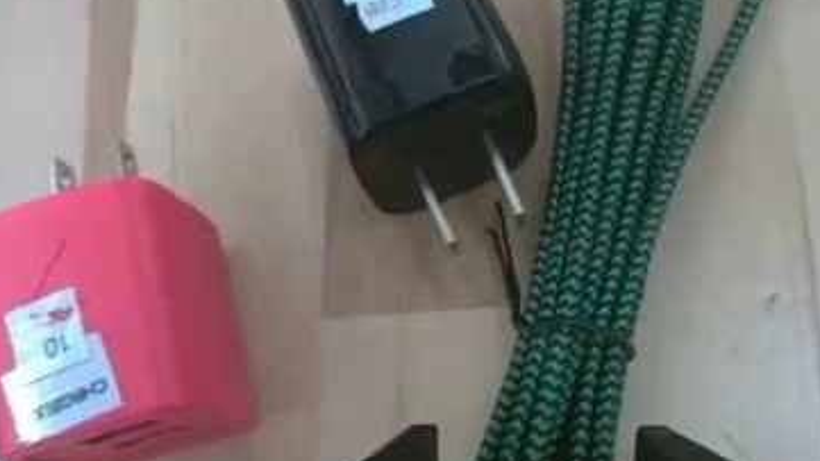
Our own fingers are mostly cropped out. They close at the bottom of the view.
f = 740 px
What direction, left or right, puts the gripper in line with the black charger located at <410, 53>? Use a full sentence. Compared with the jaws, the black charger located at <410, 53> is off to the left.
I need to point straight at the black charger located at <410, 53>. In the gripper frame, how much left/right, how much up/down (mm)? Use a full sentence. The sideways and vertical offset from the gripper's axis to the black charger located at <410, 53> is 20 millimeters to the left and 55 millimeters up.
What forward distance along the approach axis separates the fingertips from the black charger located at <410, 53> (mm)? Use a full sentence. For the fingertips to be even with the black charger located at <410, 53>, the arm must advance 27 millimeters.
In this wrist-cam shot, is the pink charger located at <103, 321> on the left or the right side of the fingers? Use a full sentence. The pink charger located at <103, 321> is positioned to the gripper's left.
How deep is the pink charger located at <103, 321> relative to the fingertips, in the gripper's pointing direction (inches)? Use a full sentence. The remaining forward travel before the fingers are even with the pink charger located at <103, 321> is 0.3 inches.
